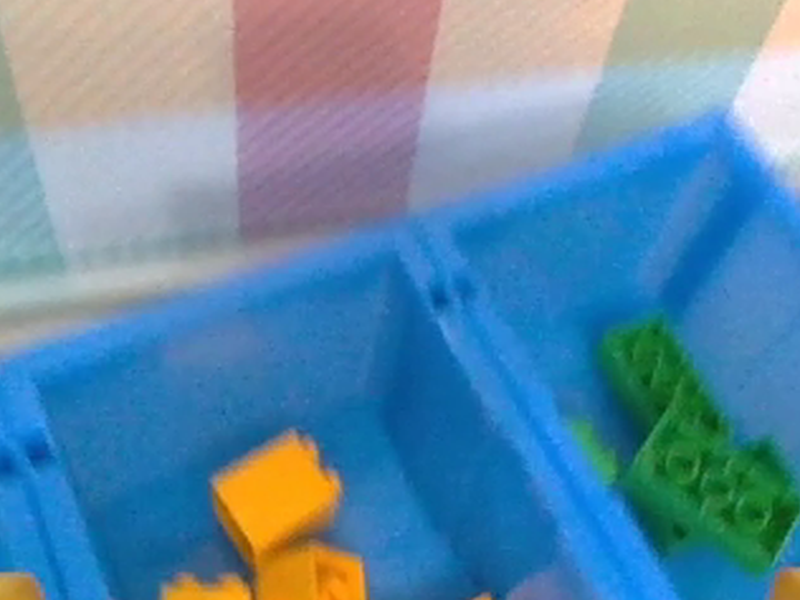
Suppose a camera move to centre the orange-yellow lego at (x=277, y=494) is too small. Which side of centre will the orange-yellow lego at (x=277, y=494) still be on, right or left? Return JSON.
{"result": "left"}

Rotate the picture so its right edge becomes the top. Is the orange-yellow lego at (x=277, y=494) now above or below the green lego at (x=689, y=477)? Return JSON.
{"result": "below"}

